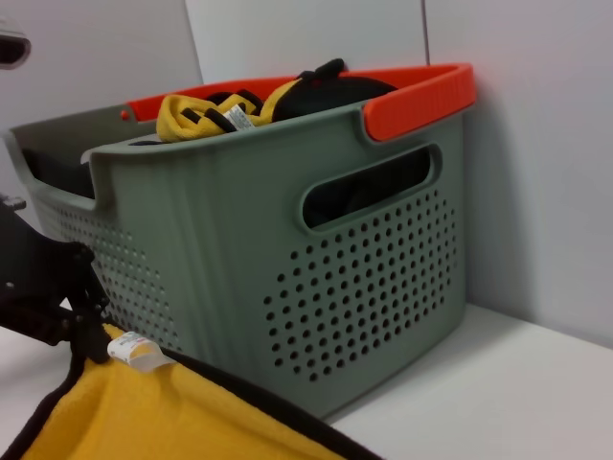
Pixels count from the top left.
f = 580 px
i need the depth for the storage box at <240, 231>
29.7 cm
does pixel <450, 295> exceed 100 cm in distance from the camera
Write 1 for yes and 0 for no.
0
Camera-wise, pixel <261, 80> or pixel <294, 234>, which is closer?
pixel <294, 234>
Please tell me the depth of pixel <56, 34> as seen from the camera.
61.9 cm
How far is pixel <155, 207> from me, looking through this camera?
29.7 cm
